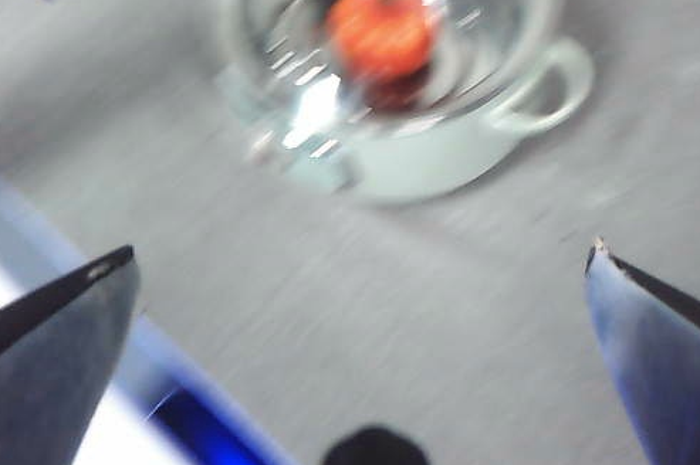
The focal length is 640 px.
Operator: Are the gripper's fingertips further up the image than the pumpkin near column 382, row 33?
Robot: No.
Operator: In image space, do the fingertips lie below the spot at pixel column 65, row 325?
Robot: No.
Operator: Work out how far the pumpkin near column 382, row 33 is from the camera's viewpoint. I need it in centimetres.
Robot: 46 cm.
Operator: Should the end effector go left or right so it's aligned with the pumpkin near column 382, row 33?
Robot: Right.
